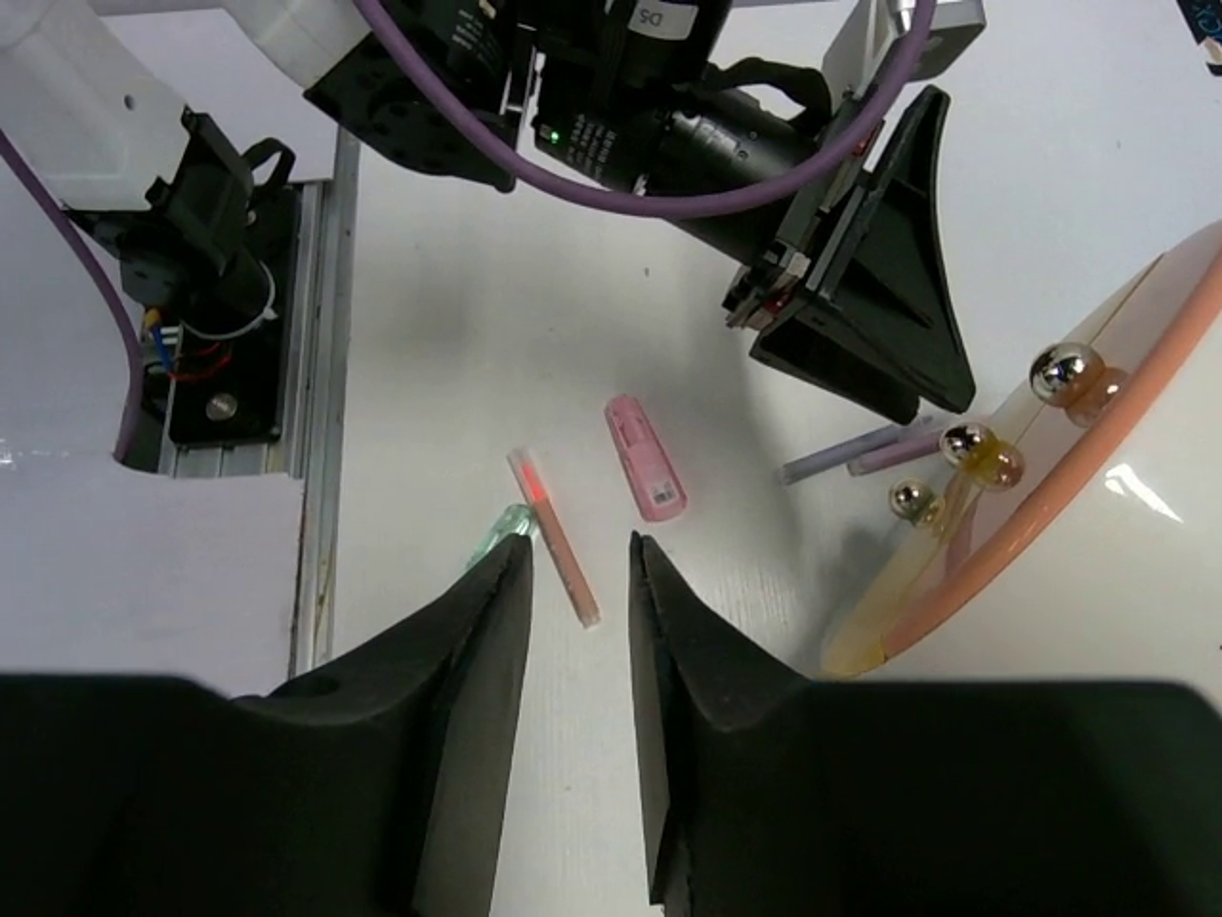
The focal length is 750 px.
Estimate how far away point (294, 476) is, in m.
0.474
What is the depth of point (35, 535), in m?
0.464
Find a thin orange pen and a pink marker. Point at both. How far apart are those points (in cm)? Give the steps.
Thin orange pen: pixel (524, 469), depth ≈ 47.1 cm
Pink marker: pixel (655, 486), depth ≈ 45.4 cm
Offset across the image ≈ 8.2 cm
Depth offset = 47.1 − 45.4 = 1.7 cm
Distance = √(offset across the image² + depth offset²) = √(8.2² + 1.7²) = 8.4 cm
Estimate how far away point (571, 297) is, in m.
0.518
